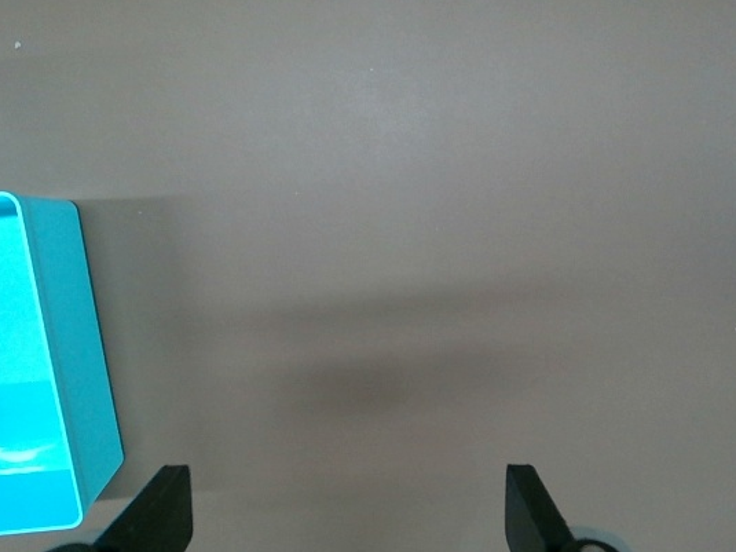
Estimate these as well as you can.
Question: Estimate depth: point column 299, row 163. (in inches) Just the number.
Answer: 21.7

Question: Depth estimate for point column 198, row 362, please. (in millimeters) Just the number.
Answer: 592

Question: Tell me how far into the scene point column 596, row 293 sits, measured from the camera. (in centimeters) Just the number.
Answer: 56.1

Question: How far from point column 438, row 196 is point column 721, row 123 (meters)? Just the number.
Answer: 0.296

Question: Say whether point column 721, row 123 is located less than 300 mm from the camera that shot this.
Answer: No.

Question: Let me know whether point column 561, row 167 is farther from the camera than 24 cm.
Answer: Yes.

